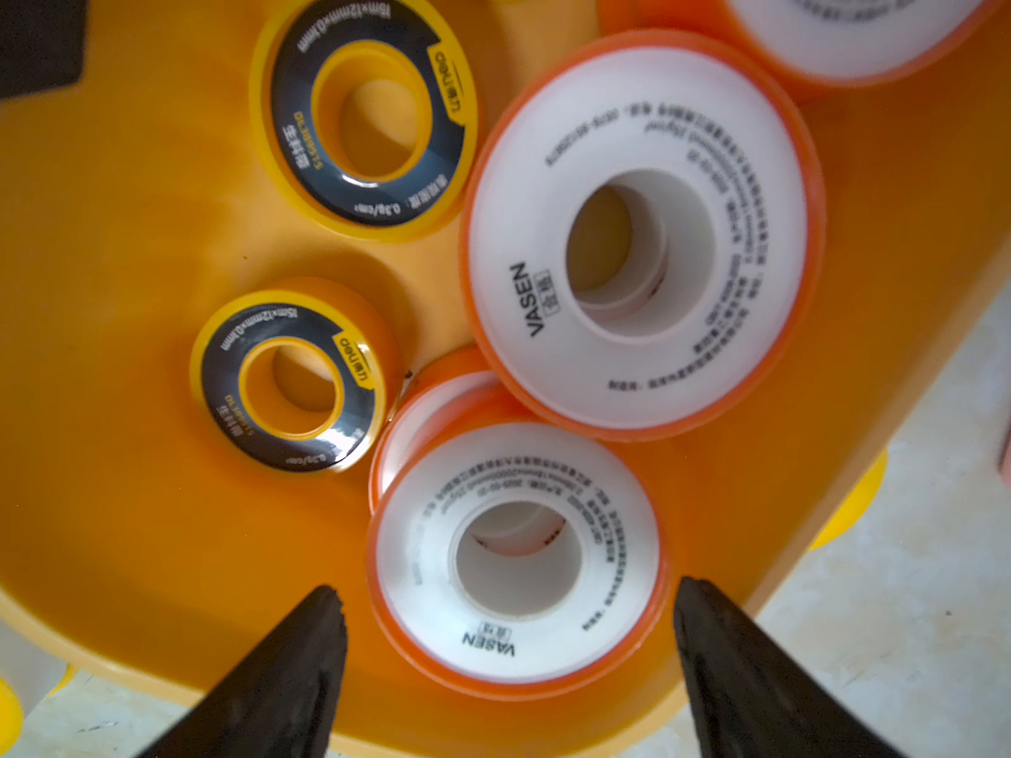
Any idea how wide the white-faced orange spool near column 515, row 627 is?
7.2 cm
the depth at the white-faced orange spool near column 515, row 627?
10.8 cm
